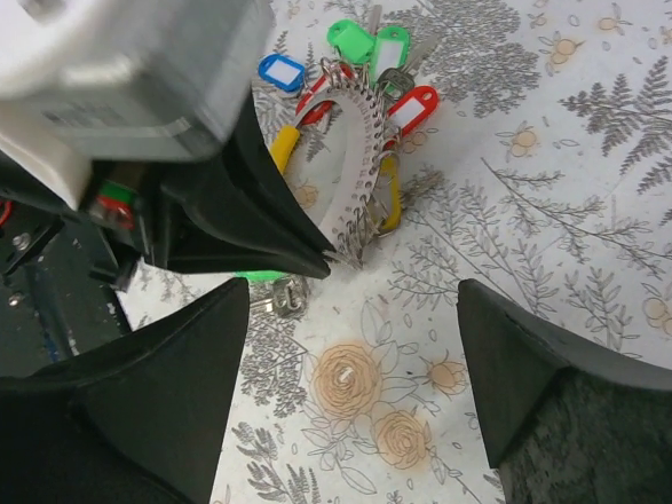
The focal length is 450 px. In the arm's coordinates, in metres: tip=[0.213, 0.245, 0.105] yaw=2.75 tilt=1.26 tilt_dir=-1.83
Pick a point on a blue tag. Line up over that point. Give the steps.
Blue tag: pixel (279, 71)
Going straight down, the gripper lands at: (427, 330)
Gap right in the picture ≈ -0.095 m
Gap up in the picture ≈ 0.188 m
Picture right, in the arm's axes = (cos(yaw), sin(yaw)) = (cos(2.75), sin(2.75)) = (-0.924, 0.382)
Picture up, in the arm's axes = (-sin(yaw), cos(yaw)) = (-0.382, -0.924)
Move = gap right * picture right + gap up * picture up = -0.095 * (-0.924, 0.382) + 0.188 * (-0.382, -0.924) = (0.016, -0.210) m
Goal = tip + move = (0.213, 0.245) + (0.016, -0.210) = (0.229, 0.035) m
Length of the move = sqrt(0.016^2 + (-0.210)^2) = 0.211 m
Already lined up (within 0.02 m)? 0.211 >= 0.02, so no
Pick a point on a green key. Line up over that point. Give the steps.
Green key: pixel (346, 37)
Going straight down, the gripper lands at: (427, 330)
Gap right in the picture ≈ -0.041 m
Gap up in the picture ≈ 0.196 m
Picture right, in the arm's axes = (cos(yaw), sin(yaw)) = (cos(2.75), sin(2.75)) = (-0.924, 0.382)
Picture up, in the arm's axes = (-sin(yaw), cos(yaw)) = (-0.382, -0.924)
Move = gap right * picture right + gap up * picture up = -0.041 * (-0.924, 0.382) + 0.196 * (-0.382, -0.924) = (-0.037, -0.197) m
Goal = tip + move = (0.213, 0.245) + (-0.037, -0.197) = (0.176, 0.048) m
Length of the move = sqrt((-0.037)^2 + (-0.197)^2) = 0.200 m
Already lined up (within 0.02 m)? 0.200 >= 0.02, so no
